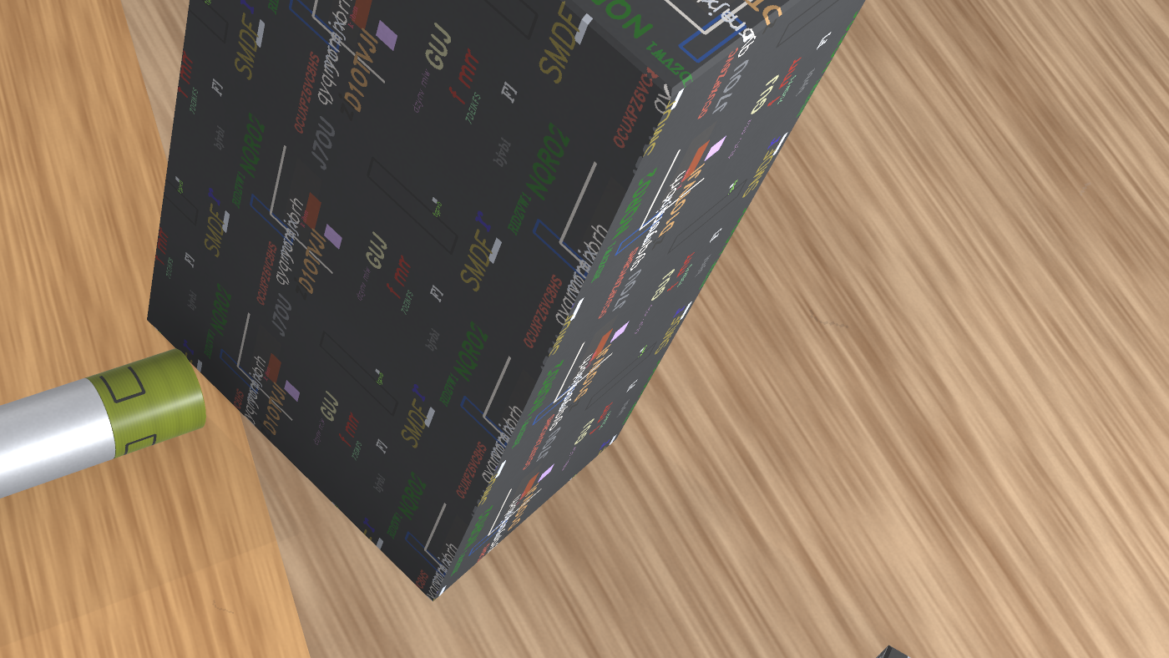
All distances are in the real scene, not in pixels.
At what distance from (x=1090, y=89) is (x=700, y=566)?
0.686 ft

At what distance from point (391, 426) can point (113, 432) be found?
0.205ft

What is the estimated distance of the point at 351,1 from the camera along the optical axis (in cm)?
30.9

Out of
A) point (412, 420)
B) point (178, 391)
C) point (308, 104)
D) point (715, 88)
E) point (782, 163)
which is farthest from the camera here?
point (782, 163)

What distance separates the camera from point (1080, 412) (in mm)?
488

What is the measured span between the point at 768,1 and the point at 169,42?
233 mm

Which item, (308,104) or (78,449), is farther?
(78,449)

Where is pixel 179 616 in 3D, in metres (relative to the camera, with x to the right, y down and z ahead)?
(-0.084, 0.060, 0.397)

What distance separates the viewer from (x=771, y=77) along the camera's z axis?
12.11 inches

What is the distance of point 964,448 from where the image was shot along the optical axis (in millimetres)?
473

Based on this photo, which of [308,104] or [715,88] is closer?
[715,88]

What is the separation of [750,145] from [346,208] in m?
0.07

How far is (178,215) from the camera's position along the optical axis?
0.39 m

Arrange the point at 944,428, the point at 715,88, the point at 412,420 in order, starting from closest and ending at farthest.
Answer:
the point at 715,88 → the point at 412,420 → the point at 944,428

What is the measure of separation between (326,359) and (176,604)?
0.06 m

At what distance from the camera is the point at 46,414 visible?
1.288 ft

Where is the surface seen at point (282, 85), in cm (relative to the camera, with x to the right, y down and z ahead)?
(-5.3, -4.3, 33.7)

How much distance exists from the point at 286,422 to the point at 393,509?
0.105 ft

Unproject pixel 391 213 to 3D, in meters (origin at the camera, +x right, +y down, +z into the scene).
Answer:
(-0.034, -0.020, 0.336)

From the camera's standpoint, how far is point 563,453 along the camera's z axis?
0.41 m

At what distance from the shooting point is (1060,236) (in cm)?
51.9

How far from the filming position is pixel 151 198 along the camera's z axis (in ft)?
1.47
